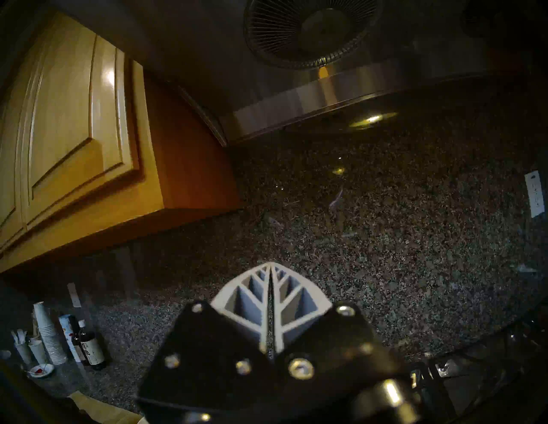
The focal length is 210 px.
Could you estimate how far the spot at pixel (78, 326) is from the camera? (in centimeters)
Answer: Its depth is about 69.1 cm.
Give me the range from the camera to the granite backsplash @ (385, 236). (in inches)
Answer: Maybe 17.7 in.
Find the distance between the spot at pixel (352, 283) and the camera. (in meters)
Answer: Estimated at 0.468 m.
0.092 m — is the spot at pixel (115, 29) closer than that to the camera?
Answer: no
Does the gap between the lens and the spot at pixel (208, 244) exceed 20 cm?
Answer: yes
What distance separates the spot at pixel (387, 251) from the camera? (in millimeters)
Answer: Roughly 448 mm.
